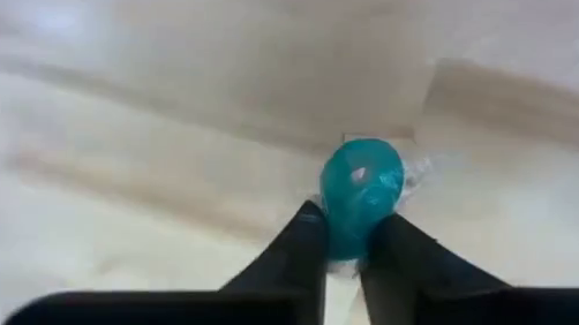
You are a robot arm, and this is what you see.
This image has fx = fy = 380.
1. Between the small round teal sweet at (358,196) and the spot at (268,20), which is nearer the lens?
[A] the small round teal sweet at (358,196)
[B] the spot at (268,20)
A
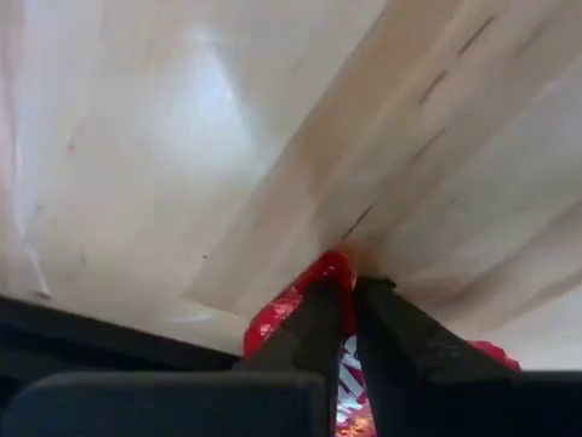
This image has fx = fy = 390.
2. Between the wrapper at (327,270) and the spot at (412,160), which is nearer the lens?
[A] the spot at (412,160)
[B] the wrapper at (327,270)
A
